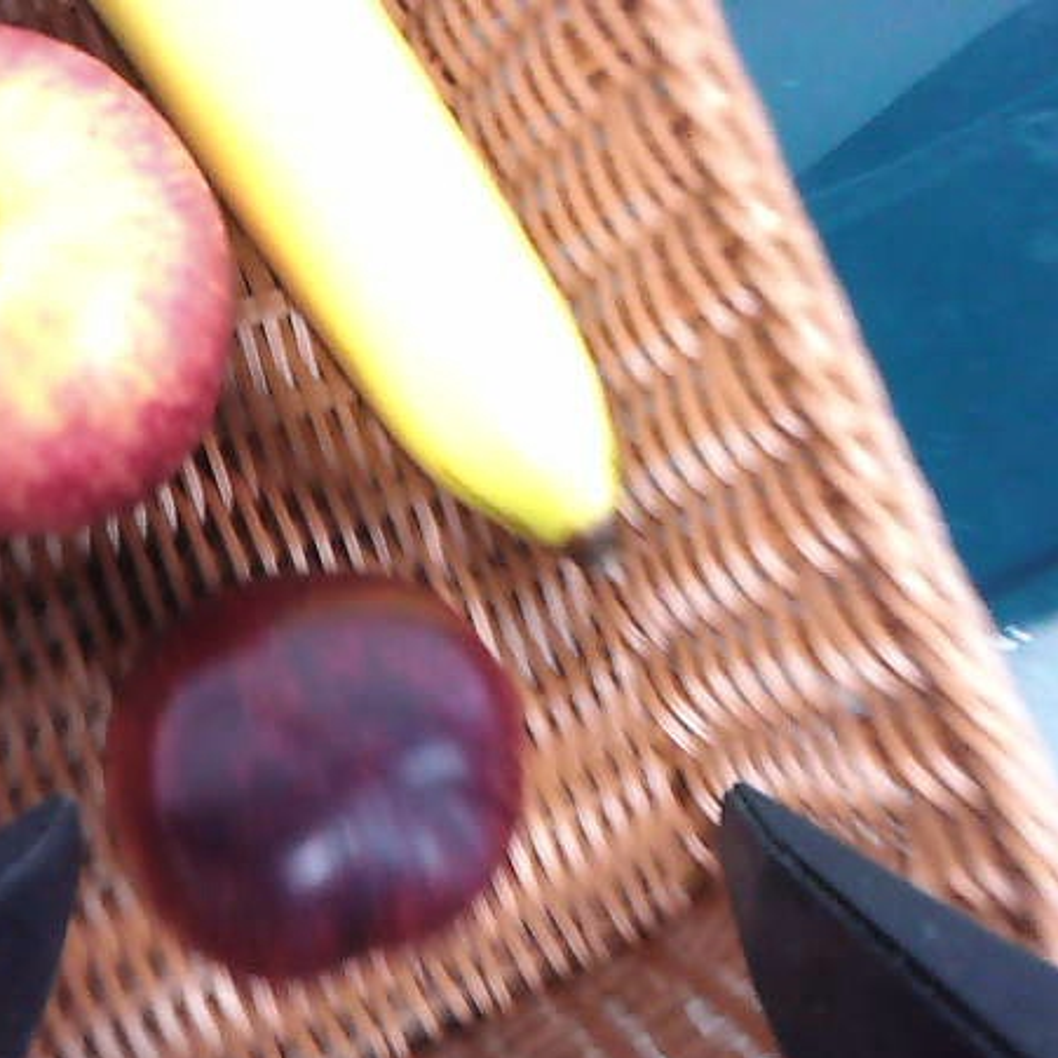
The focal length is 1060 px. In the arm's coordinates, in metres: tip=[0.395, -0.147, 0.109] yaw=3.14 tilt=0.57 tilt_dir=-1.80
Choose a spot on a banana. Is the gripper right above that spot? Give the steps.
Banana: at (310, 116)
Where the gripper would land: (399, 816)
Error right in the image ≈ -0.011 m
Error up in the image ≈ 0.104 m
Image right, in the arm's axes = (cos(yaw), sin(yaw)) = (cos(3.14), sin(3.14)) = (-1.000, 0.002)
Image up, in the arm's axes = (-sin(yaw), cos(yaw)) = (-0.002, -1.000)
Move = error right × image right + error up × image up = -0.011 × (-1.000, 0.002) + 0.104 × (-0.002, -1.000) = (0.011, -0.104) m
Target = tip + move = (0.395, -0.147) + (0.011, -0.104) = (0.406, -0.251) m
Length of the move = √(0.011² + (-0.104)²) = 0.105 m
Lined up (within 0.02 m)? 0.105 ≥ 0.02, so no
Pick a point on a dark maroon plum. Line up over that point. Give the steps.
Dark maroon plum: at (317, 775)
Where the gripper would land: (399, 816)
Error right in the image ≈ -0.010 m
Error up in the image ≈ 0.005 m
Image right, in the arm's axes = (cos(yaw), sin(yaw)) = (cos(3.14), sin(3.14)) = (-1.000, 0.002)
Image up, in the arm's axes = (-sin(yaw), cos(yaw)) = (-0.002, -1.000)
Move = error right × image right + error up × image up = -0.010 × (-1.000, 0.002) + 0.005 × (-0.002, -1.000) = (0.010, -0.005) m
Target = tip + move = (0.395, -0.147) + (0.010, -0.005) = (0.405, -0.152) m
Length of the move = √(0.010² + (-0.005)²) = 0.011 m
Lined up to begin with (within 0.02 m)? 0.011 < 0.02, so yes
